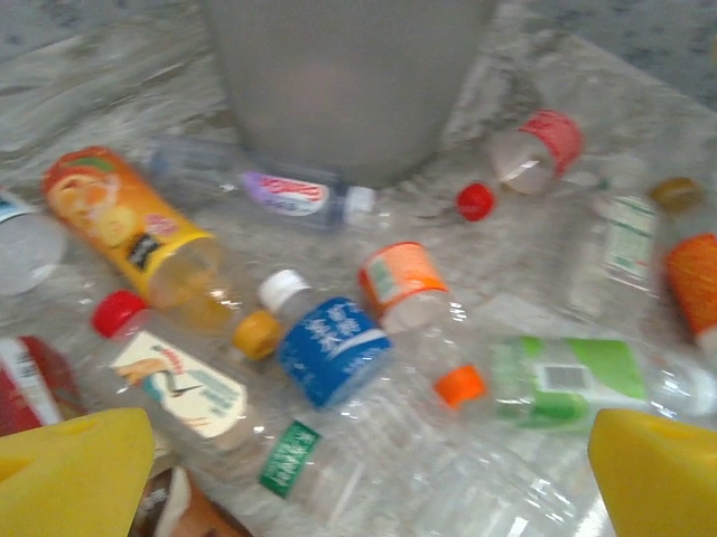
Considering only the image's vertical axis, the way the orange juice bottle located at 134,229 lies from the bin located at 336,77 is down.
the on-screen vertical direction for getting the green-labelled bottle located at 559,380 to the bin located at 336,77 is up
Vertical direction in the photo, the bin located at 336,77 to the blue-labelled bottle located at 333,350: down.
The horizontal direction the bin located at 336,77 must move in the image to reach the green-labelled bottle located at 559,380 is right.
Horizontal side of the fingertips where the orange juice bottle located at 134,229 appears: left
